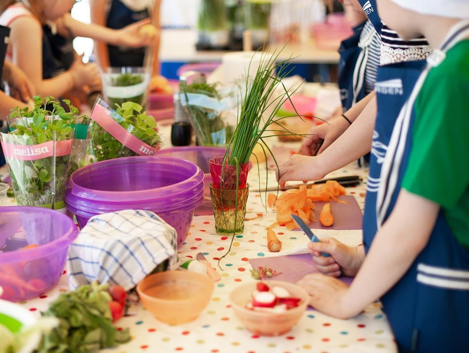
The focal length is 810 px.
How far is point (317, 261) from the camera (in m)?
1.409
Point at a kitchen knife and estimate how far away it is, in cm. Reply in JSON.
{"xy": [338, 180], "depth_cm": 185.9}
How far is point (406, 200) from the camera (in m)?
1.207
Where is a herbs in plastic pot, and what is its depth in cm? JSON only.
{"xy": [131, 125], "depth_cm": 165.2}
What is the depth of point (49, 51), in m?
2.462
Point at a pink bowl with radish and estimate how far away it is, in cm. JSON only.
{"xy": [269, 306], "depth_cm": 125.4}
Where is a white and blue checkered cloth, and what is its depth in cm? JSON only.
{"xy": [120, 249], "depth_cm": 130.5}
